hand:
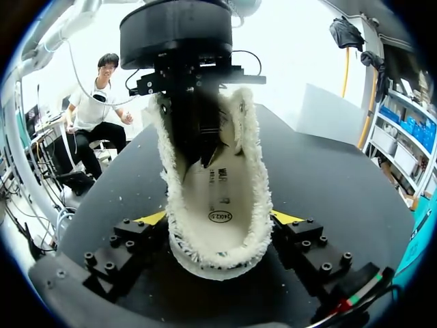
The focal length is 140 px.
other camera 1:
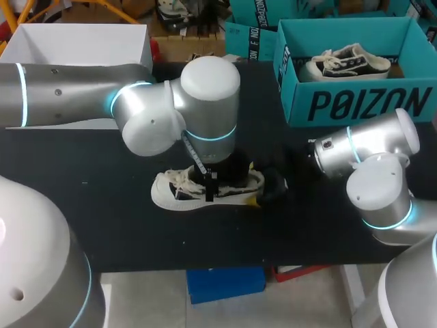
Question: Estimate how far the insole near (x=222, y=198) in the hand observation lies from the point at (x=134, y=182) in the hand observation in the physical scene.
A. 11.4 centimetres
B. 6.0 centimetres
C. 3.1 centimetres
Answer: A

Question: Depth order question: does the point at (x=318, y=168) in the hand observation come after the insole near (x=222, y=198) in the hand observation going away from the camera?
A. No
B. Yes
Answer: B

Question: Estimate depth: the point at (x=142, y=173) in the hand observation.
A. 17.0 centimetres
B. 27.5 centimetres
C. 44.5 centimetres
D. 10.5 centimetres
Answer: A

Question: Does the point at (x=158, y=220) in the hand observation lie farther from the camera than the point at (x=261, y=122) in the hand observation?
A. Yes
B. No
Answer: B

